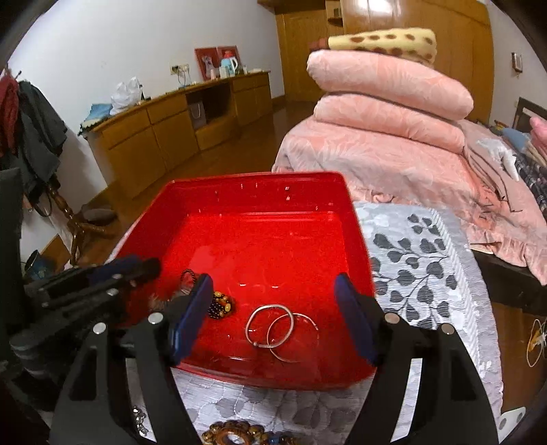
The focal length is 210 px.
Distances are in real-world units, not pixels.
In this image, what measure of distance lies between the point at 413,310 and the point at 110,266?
0.956 ft

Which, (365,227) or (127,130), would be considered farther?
(127,130)

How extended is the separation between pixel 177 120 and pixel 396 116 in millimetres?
1509

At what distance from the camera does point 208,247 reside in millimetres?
271

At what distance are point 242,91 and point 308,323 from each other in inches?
91.52

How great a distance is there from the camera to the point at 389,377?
0.044 m

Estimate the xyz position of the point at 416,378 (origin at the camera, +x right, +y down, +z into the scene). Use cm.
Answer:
(12.8, 13.9, 11.8)

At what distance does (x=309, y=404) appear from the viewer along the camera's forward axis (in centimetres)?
12.4

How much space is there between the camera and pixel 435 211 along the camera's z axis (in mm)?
270

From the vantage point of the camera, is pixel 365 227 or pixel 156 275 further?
pixel 365 227

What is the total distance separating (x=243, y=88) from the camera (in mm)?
1902

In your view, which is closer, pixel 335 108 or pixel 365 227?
pixel 365 227

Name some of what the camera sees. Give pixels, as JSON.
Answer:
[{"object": "silver bangles", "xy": [278, 330]}]

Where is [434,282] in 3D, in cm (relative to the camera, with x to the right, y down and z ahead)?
(18.6, 6.7, 18.6)

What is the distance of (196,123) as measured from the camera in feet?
5.254

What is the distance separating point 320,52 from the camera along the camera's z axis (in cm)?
57.9

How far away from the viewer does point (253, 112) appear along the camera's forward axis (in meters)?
2.178

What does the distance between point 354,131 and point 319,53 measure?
0.335 m
